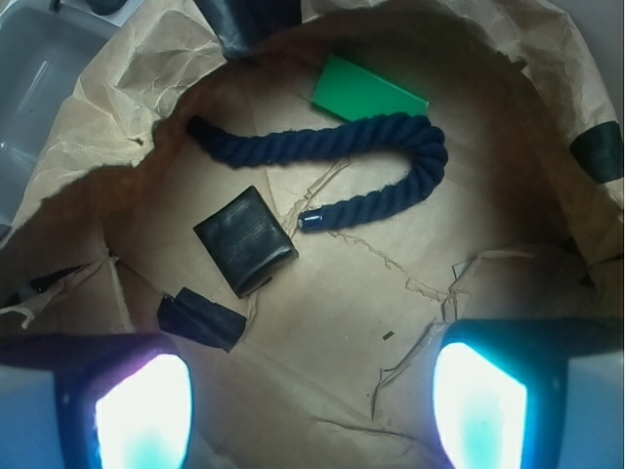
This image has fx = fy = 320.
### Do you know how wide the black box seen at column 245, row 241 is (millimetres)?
40

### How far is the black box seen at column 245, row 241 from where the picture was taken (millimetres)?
173

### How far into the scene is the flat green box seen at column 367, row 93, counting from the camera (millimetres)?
173

